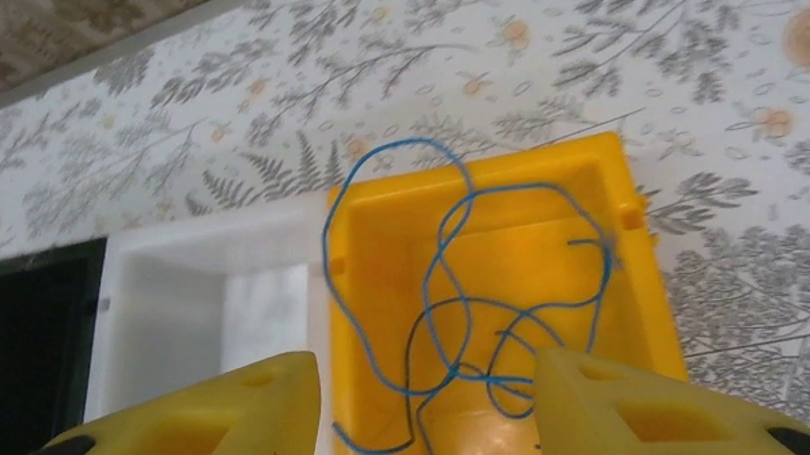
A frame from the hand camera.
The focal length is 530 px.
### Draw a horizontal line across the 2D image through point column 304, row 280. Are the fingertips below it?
Yes.

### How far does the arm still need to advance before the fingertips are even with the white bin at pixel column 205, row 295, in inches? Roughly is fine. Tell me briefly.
7 inches forward.

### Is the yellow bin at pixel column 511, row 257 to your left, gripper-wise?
no

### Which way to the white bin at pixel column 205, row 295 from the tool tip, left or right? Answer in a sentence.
I'm going with left.

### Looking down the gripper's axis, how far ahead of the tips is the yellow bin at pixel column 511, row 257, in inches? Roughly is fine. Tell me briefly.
Around 6 inches to go.

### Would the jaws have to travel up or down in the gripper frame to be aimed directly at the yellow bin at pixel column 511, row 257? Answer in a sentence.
Shift down.

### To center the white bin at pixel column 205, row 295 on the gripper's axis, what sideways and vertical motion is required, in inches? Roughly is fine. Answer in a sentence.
Move 5 inches left and 5 inches down.

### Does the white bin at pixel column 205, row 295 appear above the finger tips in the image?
Yes.

